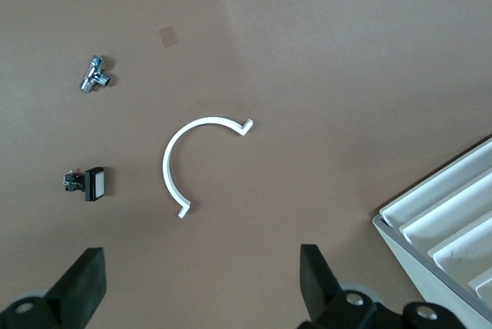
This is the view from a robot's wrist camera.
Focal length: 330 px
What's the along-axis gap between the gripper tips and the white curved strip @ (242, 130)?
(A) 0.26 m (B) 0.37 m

B

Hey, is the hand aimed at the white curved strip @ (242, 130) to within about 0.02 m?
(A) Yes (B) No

B

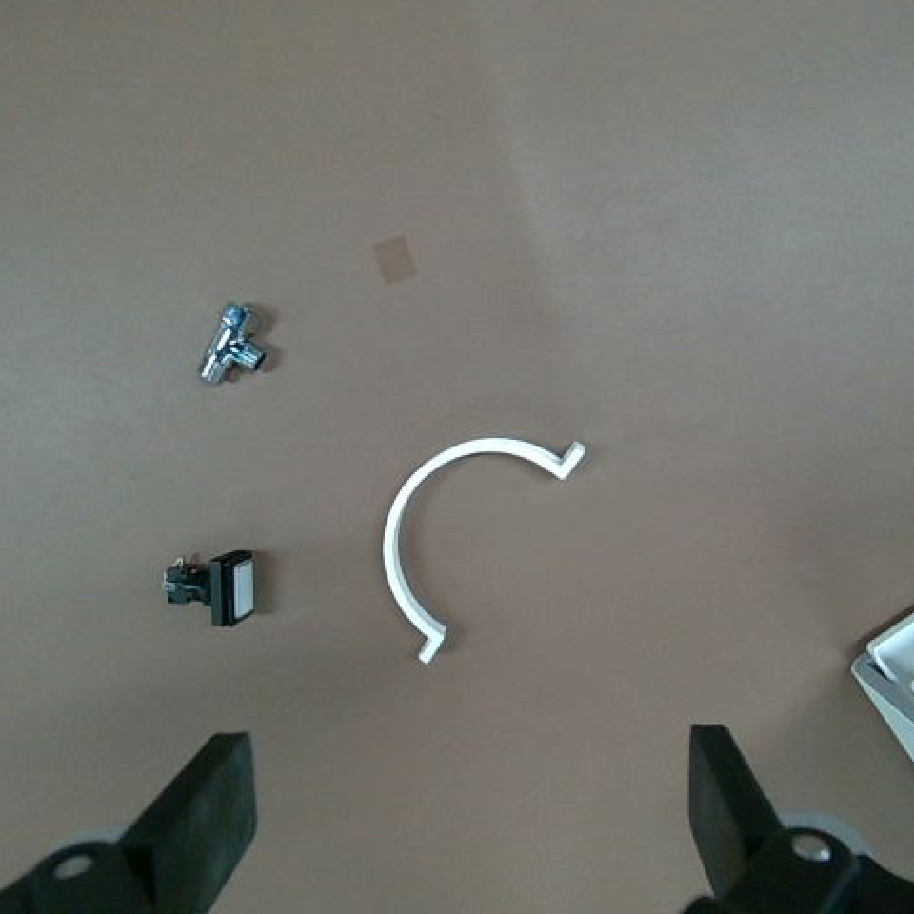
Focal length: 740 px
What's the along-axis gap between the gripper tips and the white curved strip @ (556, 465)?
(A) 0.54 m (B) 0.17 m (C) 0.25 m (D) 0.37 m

D

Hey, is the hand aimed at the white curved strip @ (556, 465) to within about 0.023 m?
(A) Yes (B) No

B

